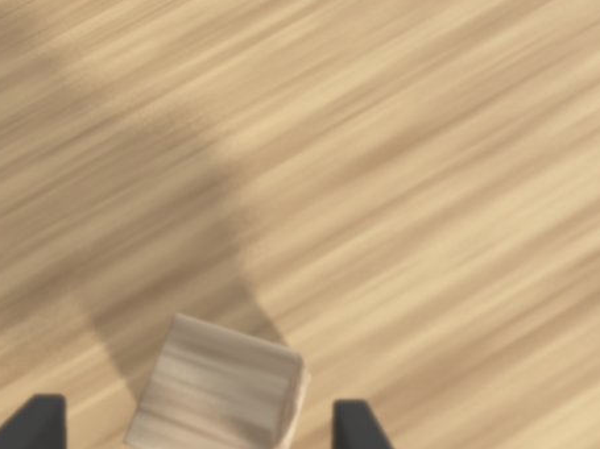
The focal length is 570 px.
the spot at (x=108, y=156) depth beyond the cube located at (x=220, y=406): 63 mm
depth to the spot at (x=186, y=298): 151 mm
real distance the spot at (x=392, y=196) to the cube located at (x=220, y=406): 75 mm
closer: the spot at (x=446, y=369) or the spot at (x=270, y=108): the spot at (x=446, y=369)
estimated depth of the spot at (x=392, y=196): 157 mm
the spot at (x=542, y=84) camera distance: 167 mm
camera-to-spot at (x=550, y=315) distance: 140 mm
